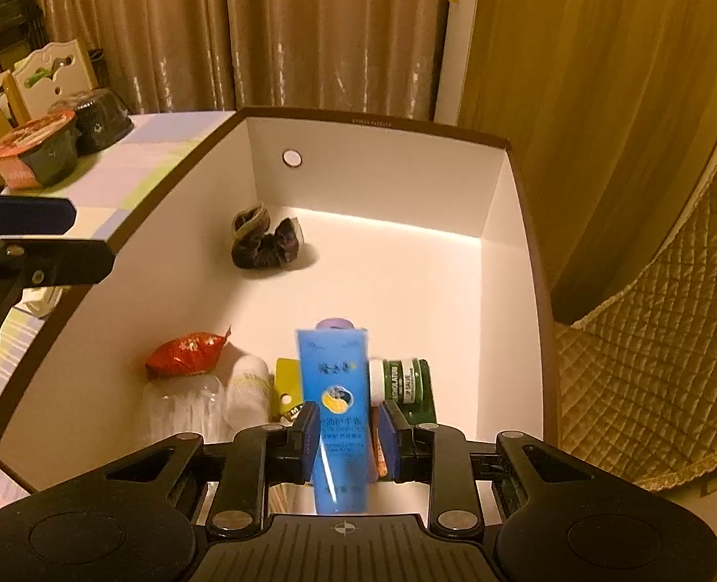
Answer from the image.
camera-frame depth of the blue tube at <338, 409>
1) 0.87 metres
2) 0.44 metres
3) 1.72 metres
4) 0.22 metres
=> 4)
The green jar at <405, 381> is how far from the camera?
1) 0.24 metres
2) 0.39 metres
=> 1)
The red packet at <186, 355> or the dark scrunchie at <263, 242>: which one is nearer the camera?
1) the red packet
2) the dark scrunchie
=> 1)
